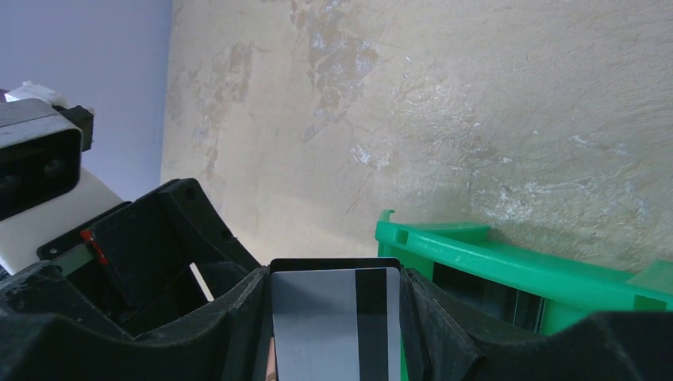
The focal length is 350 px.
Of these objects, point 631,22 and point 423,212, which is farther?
point 423,212

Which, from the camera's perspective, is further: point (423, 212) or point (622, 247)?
point (423, 212)

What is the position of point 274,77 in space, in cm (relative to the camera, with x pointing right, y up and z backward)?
(-8.0, 13.7, -40.2)

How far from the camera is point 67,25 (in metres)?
0.638

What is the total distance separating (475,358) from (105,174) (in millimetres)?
837

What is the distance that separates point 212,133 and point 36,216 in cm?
39.8

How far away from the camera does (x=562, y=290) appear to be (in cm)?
11.2

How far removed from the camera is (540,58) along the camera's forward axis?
19.0cm

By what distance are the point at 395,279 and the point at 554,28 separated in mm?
162

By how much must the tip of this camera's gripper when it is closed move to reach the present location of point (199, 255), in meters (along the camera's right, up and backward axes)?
(-0.081, 0.000, -0.054)

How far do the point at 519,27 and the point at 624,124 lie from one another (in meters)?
0.080

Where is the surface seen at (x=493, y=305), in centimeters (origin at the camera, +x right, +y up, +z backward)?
(8.7, -6.4, -19.7)

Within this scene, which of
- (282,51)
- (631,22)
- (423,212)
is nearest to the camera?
(631,22)

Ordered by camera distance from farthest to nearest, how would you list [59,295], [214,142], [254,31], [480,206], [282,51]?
1. [214,142]
2. [254,31]
3. [282,51]
4. [480,206]
5. [59,295]

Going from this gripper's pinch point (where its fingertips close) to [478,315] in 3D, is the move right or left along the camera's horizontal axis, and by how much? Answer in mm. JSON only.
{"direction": "right", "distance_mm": 36}

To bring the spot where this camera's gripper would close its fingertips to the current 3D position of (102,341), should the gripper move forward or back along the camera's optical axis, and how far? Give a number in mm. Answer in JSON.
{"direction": "back", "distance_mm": 104}

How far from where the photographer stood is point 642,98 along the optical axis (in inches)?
6.20

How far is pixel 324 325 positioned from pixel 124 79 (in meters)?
0.777

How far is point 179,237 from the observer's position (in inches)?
7.89

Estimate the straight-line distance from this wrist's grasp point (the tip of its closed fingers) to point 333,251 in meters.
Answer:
0.175

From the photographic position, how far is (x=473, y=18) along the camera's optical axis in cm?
22.0

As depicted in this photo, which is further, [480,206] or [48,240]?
[480,206]

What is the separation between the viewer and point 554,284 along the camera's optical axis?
114 mm

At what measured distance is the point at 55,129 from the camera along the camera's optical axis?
0.144 m

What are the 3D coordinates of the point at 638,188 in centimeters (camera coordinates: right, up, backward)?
(13.8, 0.3, -15.8)

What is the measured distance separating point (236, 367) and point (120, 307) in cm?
13.0

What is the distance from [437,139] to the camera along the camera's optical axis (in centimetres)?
23.8
